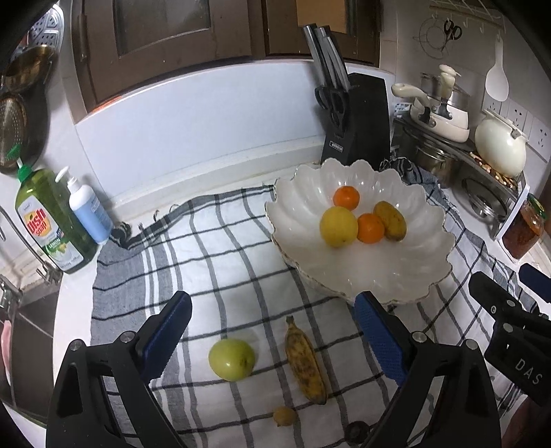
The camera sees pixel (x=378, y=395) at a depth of 16.6 centimetres.
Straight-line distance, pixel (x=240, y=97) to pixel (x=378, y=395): 51.3 centimetres.
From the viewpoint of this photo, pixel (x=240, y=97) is 34.5 centimetres away.
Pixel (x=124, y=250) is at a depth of 31.5 centimetres.
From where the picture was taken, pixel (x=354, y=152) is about 39.1 centimetres away.
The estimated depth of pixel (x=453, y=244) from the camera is 21.5 centimetres.
